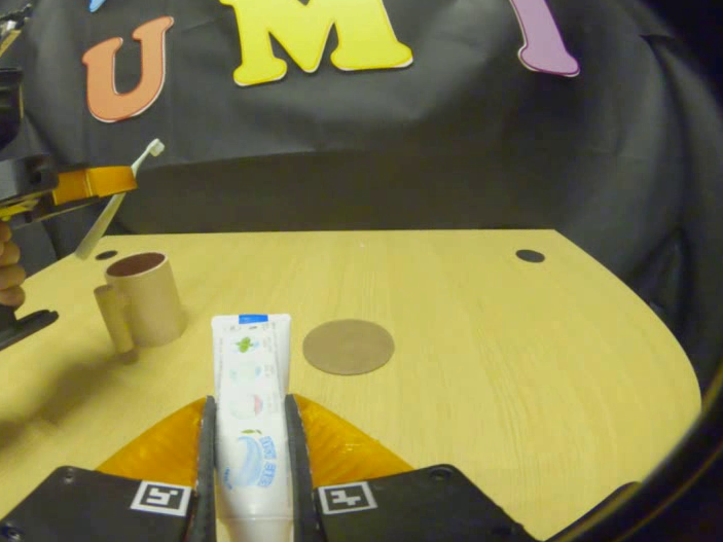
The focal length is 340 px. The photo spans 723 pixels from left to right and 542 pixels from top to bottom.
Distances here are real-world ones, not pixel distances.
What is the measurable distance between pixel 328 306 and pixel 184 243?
1.374ft

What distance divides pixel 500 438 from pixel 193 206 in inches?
28.20

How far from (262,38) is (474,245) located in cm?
60.4

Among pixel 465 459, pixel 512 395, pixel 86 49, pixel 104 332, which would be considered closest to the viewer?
pixel 465 459

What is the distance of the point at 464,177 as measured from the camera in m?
0.572

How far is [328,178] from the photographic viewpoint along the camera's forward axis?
0.598 m

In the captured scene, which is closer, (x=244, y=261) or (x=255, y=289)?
(x=255, y=289)

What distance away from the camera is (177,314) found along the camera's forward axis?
12.38 inches

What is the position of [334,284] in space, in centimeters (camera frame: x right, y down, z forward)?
(-3.5, 2.0, 44.0)

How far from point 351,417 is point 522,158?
562 mm

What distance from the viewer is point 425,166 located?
571 mm

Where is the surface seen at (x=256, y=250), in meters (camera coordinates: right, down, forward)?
(-0.187, -0.042, 0.568)

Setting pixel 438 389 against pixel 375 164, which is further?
pixel 375 164

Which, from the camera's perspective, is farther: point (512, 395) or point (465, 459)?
point (512, 395)

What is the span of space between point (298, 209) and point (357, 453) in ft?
1.926

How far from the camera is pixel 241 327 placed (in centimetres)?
14.4

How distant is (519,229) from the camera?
622 mm

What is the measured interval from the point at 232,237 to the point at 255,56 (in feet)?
1.450

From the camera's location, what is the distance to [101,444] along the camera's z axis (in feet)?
0.545

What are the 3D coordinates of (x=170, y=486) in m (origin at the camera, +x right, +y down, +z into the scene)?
(-0.043, 0.066, 0.057)

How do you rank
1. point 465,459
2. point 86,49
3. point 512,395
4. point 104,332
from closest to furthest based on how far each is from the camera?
point 465,459 → point 512,395 → point 104,332 → point 86,49

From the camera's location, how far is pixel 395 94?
51.0 centimetres

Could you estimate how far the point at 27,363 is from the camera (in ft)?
0.763
